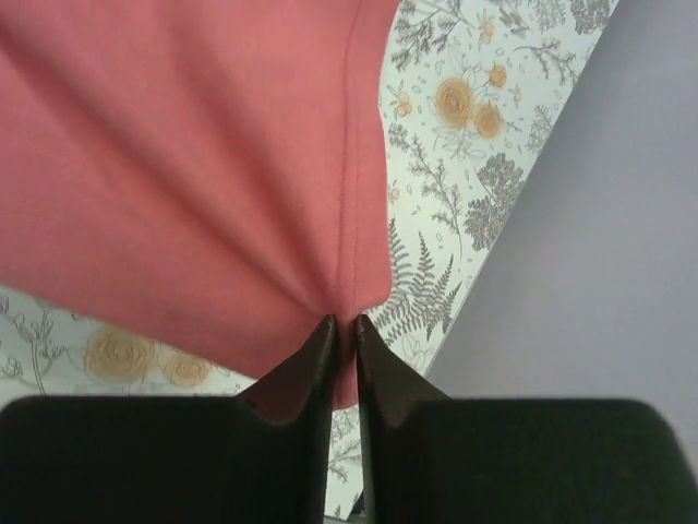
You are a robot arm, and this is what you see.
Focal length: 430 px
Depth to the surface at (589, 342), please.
12.9 inches

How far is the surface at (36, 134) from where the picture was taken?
5.6 inches

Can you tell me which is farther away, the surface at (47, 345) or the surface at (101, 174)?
the surface at (47, 345)

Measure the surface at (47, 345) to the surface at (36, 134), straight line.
5.6 inches

